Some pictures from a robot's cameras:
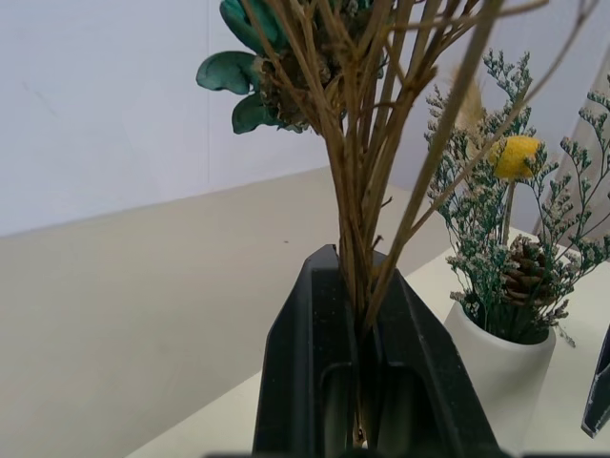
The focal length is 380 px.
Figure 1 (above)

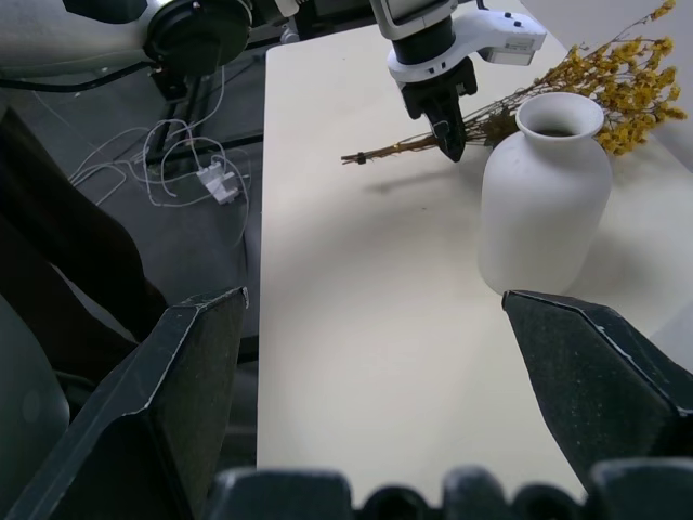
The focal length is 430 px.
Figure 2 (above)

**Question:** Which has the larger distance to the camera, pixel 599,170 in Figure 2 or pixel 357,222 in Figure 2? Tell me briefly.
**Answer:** Probably pixel 357,222 in Figure 2.

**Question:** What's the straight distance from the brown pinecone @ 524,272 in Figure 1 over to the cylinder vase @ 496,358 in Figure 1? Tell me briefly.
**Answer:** Estimated: 2.0 in.

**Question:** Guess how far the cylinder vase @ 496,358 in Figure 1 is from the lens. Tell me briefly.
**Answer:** Close to 8.2 in.

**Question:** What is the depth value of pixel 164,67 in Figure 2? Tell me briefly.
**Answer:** Roughly 12.7 in from the viewpoint.

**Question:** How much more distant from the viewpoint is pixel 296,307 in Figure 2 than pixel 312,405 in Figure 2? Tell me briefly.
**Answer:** Looks like 2.2 in.

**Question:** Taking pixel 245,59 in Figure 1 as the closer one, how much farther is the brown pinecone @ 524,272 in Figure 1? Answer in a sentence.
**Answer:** I'd say 3.7 in.

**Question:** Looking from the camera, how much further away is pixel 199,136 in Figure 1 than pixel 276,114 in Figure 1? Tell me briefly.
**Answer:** Looks like 20.8 in.

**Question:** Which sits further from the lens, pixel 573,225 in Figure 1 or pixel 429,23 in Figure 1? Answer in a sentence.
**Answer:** Pixel 573,225 in Figure 1 sits farther back.

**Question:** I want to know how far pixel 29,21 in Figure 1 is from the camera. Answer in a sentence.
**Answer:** The camera is 16.9 in from pixel 29,21 in Figure 1.

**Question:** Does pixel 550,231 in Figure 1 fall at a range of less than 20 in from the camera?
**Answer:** yep

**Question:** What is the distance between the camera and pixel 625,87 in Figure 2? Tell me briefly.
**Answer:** About 13.9 in.

